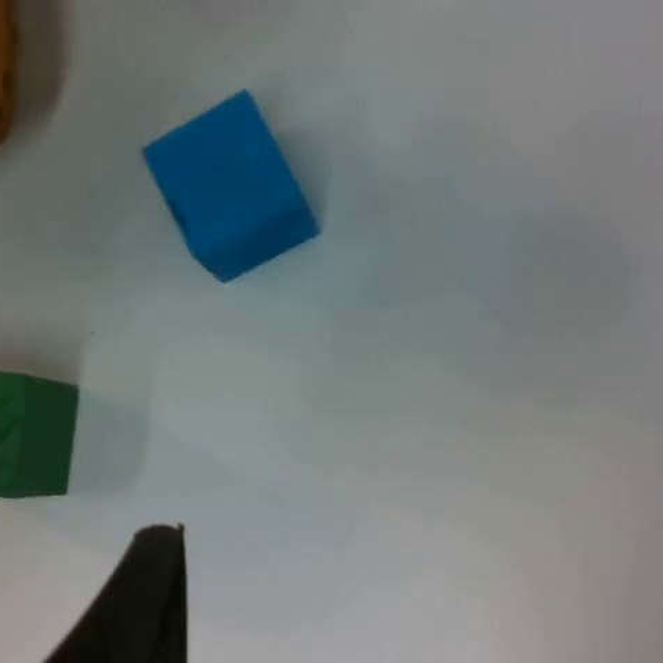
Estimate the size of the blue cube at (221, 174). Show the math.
True size ≈ 6.4 cm
Edges: (194, 121), (266, 259)
Apparent size = √((266 − 194)² + (259 − 121)²) = 156 px
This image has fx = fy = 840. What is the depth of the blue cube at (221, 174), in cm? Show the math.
Distance = focal length × true size / apparent size = 840 × 6.4 / 156 = 34.5 cm
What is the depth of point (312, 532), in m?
0.350
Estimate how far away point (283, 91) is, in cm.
37.9
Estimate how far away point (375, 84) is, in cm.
37.0
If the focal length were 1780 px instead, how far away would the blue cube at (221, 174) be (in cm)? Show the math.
Distance = focal length × true size / apparent size = 1780 × 6.4 / 156 = 73.0 cm
